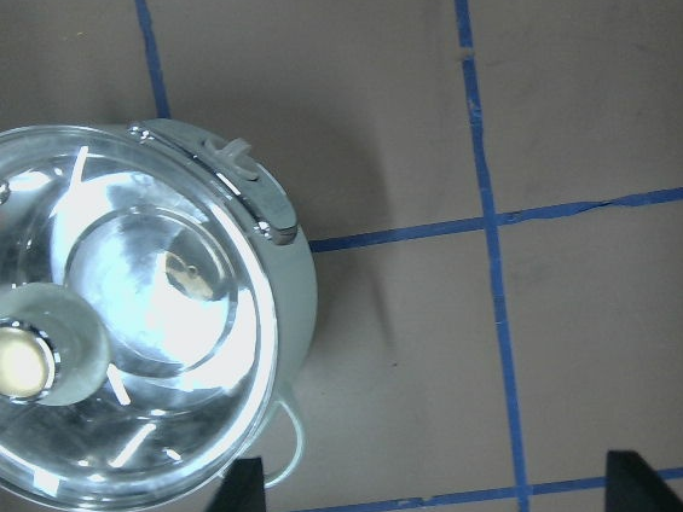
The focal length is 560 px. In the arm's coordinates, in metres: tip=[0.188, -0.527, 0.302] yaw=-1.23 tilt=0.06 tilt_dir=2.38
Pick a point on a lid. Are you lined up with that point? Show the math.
Lid: pixel (114, 220)
Going straight down, the gripper lands at: (424, 291)
Gap right in the picture ~ -0.228 m
Gap up in the picture ~ 0.063 m
Picture right, in the arm's axes = (cos(yaw), sin(yaw)) = (cos(-1.23), sin(-1.23)) = (0.334, -0.942)
Picture up, in the arm's axes = (-sin(yaw), cos(yaw)) = (0.942, 0.334)
Move = gap right * picture right + gap up * picture up = -0.228 * (0.334, -0.942) + 0.063 * (0.942, 0.334) = (-0.017, 0.236) m
Goal = tip + move = (0.188, -0.527) + (-0.017, 0.236) = (0.171, -0.291) m
Distance to move = sqrt((-0.017)**2 + 0.236**2) = 0.237 m
Lined up (within 0.02 m)? 0.237 >= 0.02, so no
